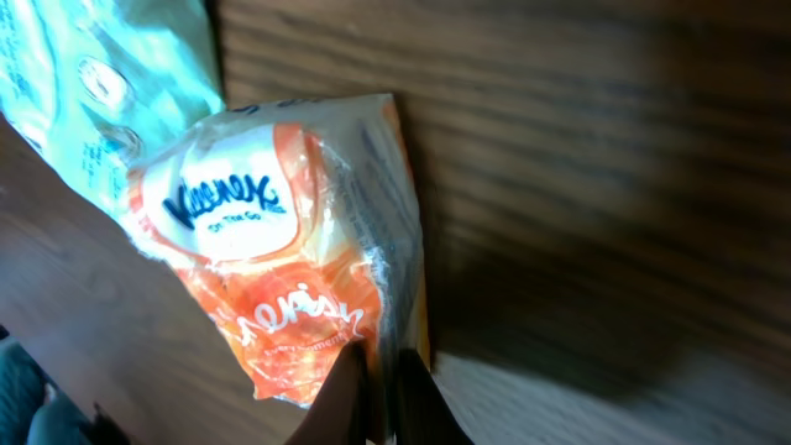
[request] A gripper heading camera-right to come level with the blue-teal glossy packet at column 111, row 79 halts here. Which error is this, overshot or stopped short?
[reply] overshot
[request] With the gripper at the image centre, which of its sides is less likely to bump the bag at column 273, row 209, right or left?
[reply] right
